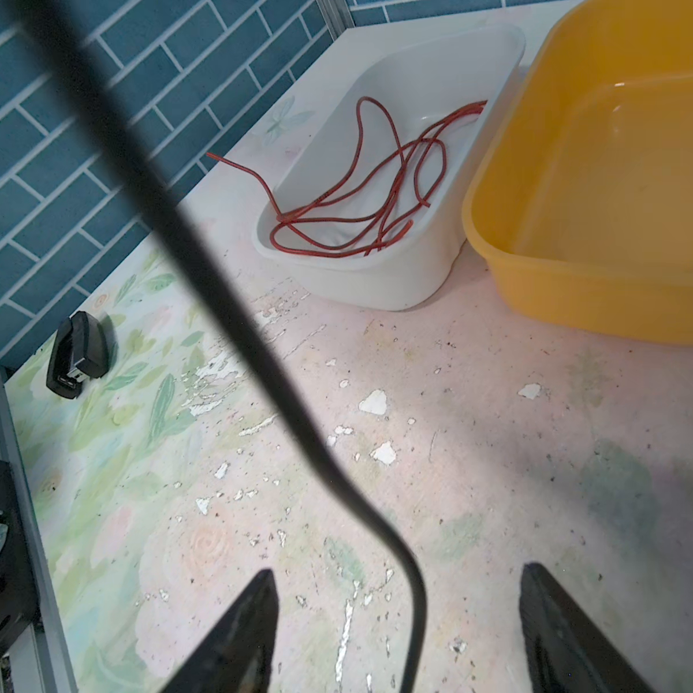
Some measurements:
### What's the camera's distance to the white tub seen at (x=455, y=70)?
1) 36 cm
2) 77 cm
3) 53 cm
1

### Please estimate the fingertips' distance from the yellow tub seen at (x=675, y=177).
1) 30 cm
2) 10 cm
3) 17 cm
4) 52 cm
1

### What would it take, sideways and vertically, for the arm to point at the white tub seen at (x=455, y=70)?
1) 6 cm right, 15 cm up
2) 6 cm left, 15 cm up
3) 6 cm right, 15 cm down
4) 6 cm left, 15 cm down
1

### Which direction and how far sideways to align the fingertips with the black stapler seen at (x=78, y=357)?
1) 32 cm right
2) 32 cm left
2

